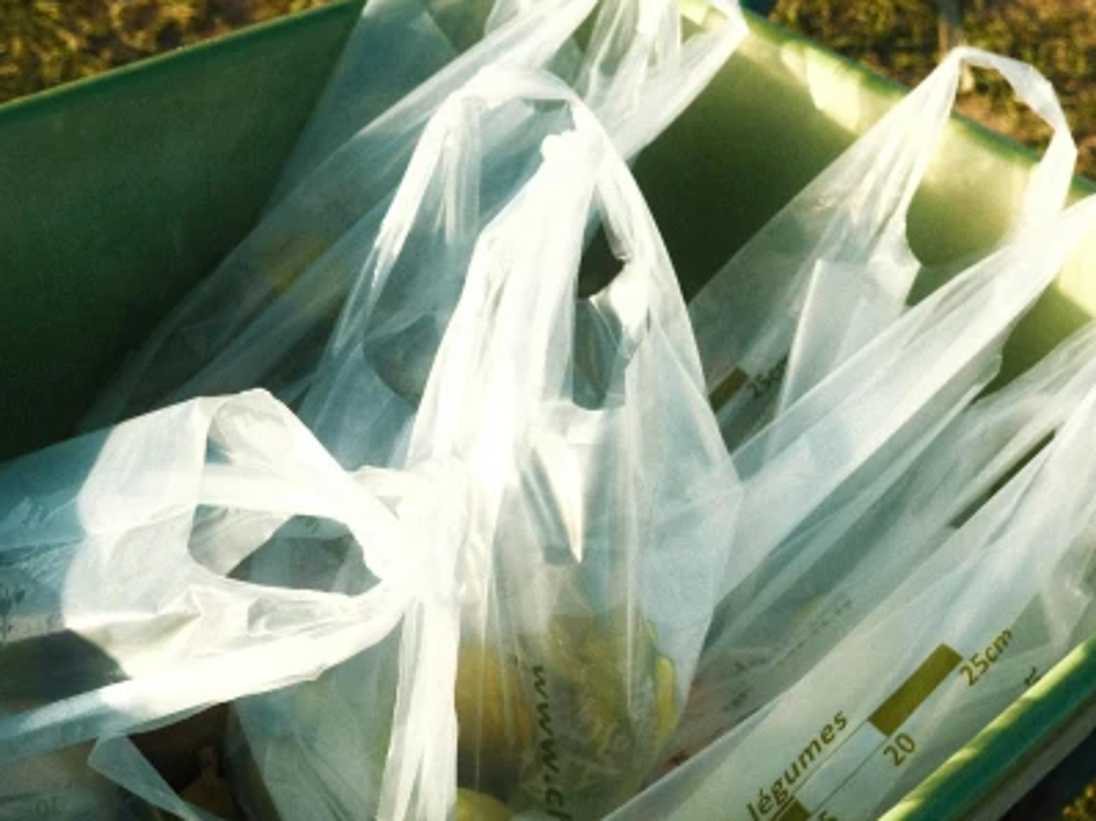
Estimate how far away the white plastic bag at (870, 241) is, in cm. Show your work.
Edge pixels: (700, 360), (1057, 97)
True size ~ 24.4 cm
Apparent size = sqrt((1057 - 700)**2 + (360 - 97)**2) = 443 px
Focal length ~ 1890 px
Distance from the camera = focal length * true size / apparent size = 1890 * 24.4 / 443 = 104.1 cm
